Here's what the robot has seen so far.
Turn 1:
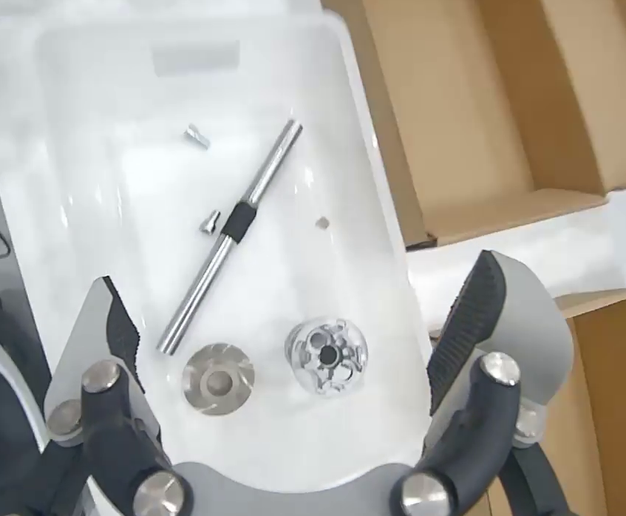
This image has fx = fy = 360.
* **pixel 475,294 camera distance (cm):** 9.4
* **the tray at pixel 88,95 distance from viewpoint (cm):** 26.0
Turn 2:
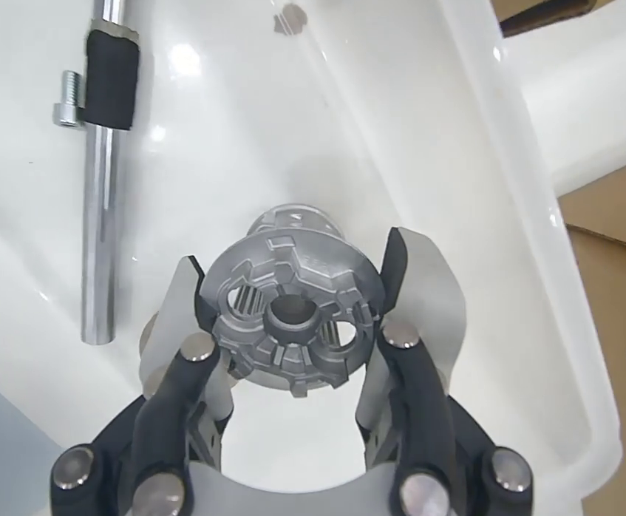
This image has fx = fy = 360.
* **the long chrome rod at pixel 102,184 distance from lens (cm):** 15.2
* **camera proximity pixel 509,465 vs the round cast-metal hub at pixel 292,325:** pixel 509,465
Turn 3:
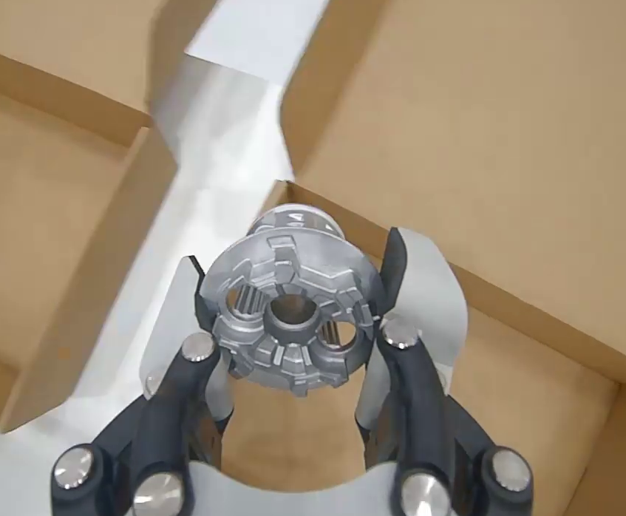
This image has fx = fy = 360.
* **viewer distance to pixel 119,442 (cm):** 7.8
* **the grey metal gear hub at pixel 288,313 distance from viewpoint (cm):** 11.9
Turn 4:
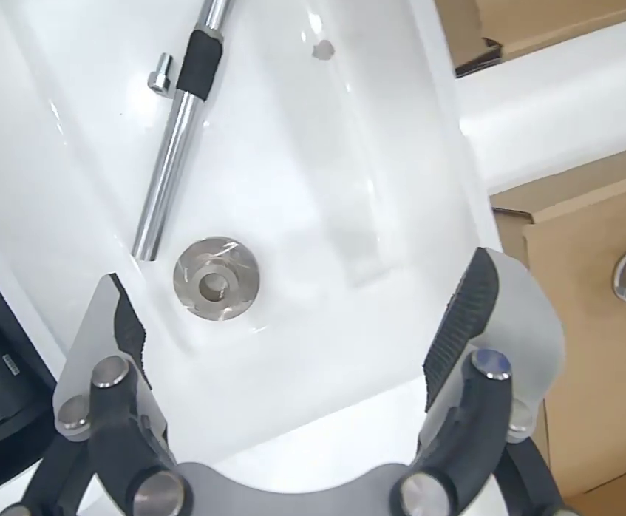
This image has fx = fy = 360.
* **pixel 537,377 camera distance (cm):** 8.0
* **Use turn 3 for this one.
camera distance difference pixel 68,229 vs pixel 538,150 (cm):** 5.1
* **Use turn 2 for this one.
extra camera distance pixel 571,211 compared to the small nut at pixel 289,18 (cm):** 3.1
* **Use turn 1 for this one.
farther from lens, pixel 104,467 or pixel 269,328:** pixel 269,328
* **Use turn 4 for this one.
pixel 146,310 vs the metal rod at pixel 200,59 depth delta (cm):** 4.3
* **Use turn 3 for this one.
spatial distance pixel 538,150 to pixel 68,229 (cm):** 36.8
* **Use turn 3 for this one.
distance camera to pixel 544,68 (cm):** 23.7
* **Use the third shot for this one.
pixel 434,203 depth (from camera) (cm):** 23.2
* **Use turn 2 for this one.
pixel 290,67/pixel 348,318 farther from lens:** pixel 290,67
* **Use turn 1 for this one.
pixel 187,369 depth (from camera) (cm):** 27.2
